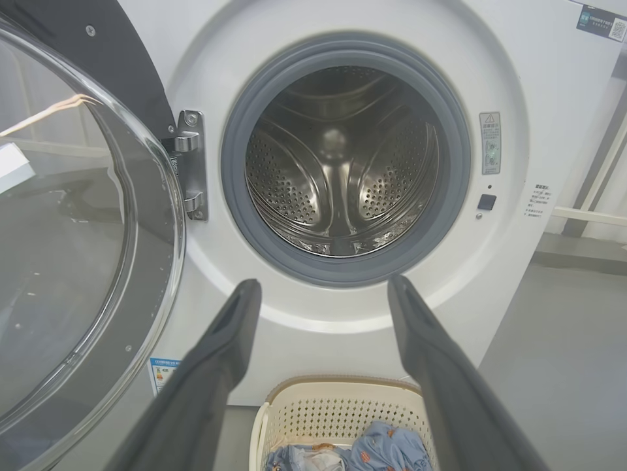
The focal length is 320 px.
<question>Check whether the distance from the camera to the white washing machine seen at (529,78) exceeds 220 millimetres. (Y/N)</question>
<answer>Y</answer>
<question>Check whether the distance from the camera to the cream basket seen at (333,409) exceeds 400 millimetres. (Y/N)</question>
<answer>Y</answer>
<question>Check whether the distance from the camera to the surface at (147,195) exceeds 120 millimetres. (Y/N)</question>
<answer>Y</answer>
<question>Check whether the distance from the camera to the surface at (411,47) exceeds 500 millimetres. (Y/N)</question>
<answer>N</answer>
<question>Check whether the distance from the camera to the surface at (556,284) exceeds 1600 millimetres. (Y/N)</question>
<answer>N</answer>
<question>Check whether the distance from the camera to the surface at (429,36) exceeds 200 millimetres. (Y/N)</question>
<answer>Y</answer>
